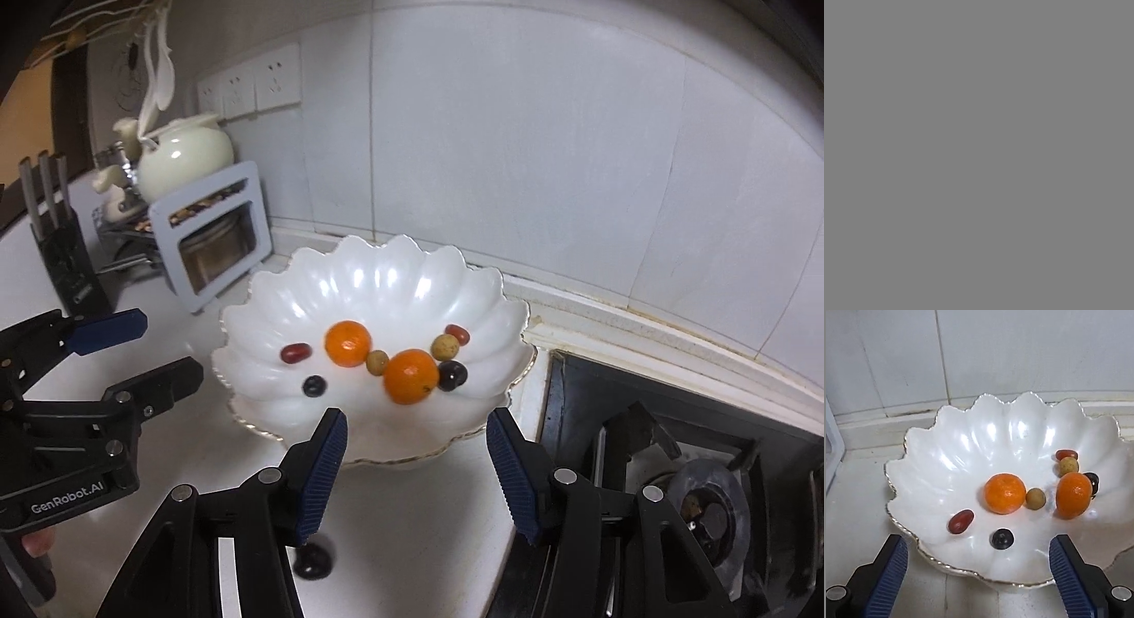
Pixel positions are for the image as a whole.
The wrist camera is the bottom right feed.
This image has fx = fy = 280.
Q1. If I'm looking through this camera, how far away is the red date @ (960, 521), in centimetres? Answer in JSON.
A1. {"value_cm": 28.0}

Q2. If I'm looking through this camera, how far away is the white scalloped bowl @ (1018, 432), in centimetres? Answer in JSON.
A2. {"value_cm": 38.4}

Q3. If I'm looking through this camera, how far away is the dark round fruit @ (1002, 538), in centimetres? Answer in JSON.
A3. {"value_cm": 26.3}

